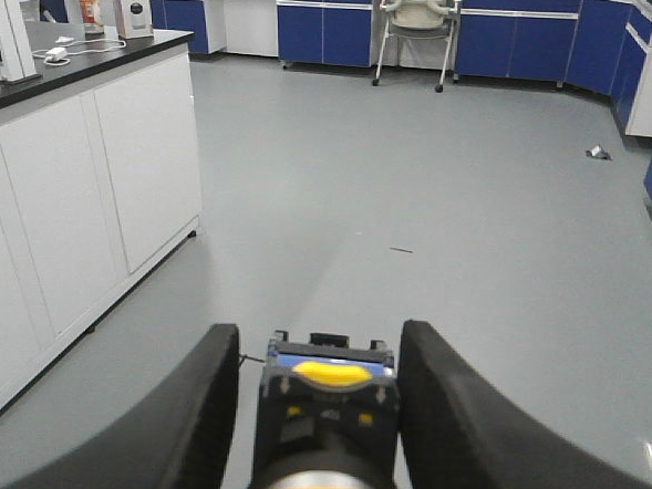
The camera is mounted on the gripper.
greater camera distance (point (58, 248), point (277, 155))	Point (277, 155).
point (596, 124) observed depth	3.40 m.
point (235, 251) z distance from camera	2.09 m.
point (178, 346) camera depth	1.63 m.
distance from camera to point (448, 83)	4.26 m.
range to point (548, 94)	3.99 m.
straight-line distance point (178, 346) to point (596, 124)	2.93 m.
